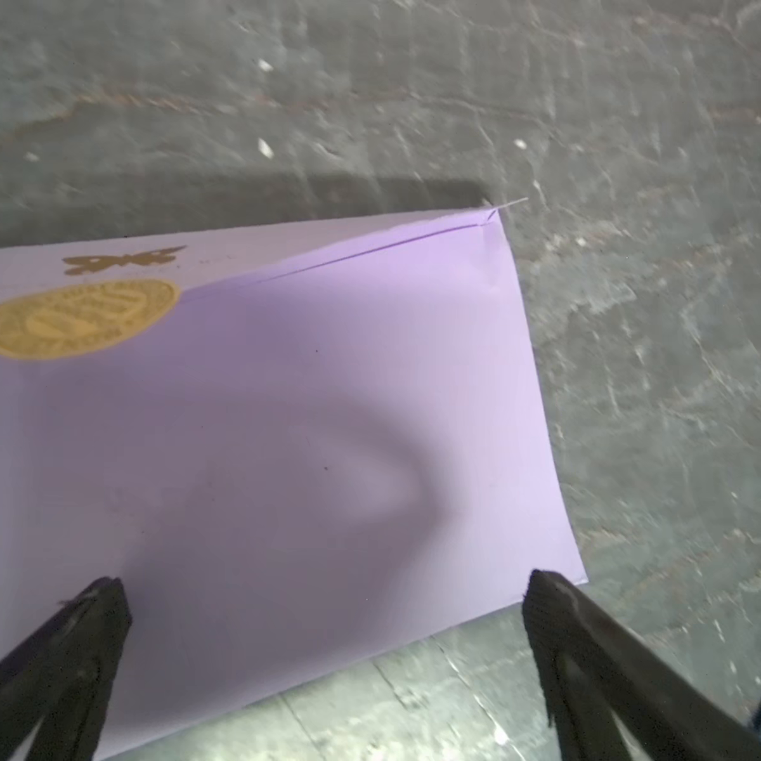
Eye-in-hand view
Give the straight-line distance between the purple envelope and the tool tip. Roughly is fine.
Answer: 4cm
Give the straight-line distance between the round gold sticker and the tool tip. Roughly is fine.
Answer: 8cm
